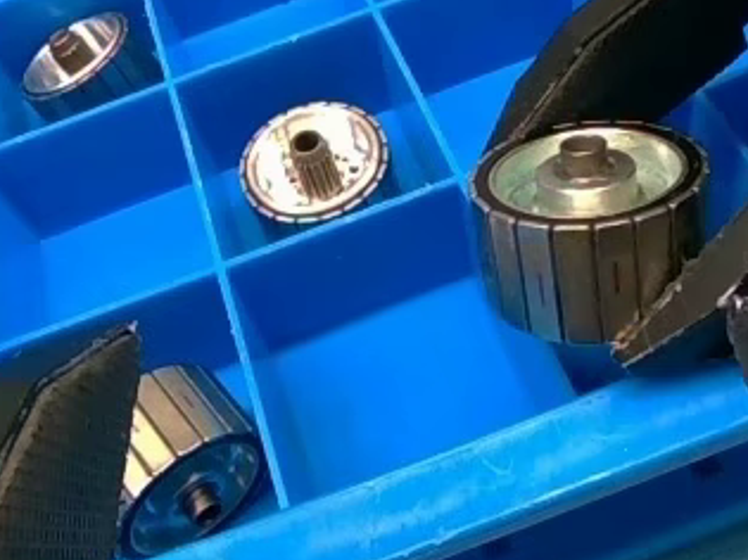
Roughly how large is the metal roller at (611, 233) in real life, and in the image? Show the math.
Real size ≈ 3.4 cm
Edges: (478, 233), (701, 233)
Size in the image = 701 - 478 = 223 px
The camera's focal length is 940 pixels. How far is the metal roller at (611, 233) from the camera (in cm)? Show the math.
Depth = focal length * real size / size in the image = 940 * 3.4 / 223 = 14.3 cm
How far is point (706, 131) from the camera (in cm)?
18.7
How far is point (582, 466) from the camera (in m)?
0.132
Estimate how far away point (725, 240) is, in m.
0.131
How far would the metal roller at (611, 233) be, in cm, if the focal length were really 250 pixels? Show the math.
Depth = focal length * real size / size in the image = 250 * 3.4 / 223 = 3.8 cm
